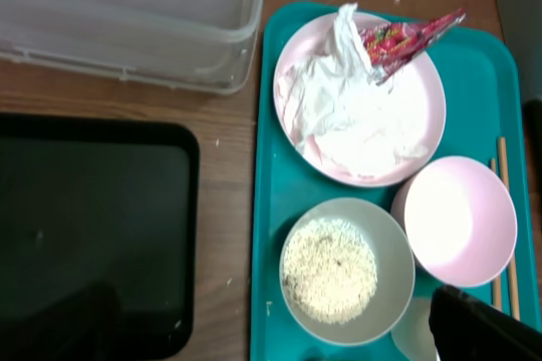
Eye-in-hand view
> Please say if the teal tray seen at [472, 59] is on the left or right of the tool. Format: JSON
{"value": "right"}
> Tell me how much farther the gripper must advance to line up with the teal tray. [m] No need to be exact. Format: JSON
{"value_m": 0.34}
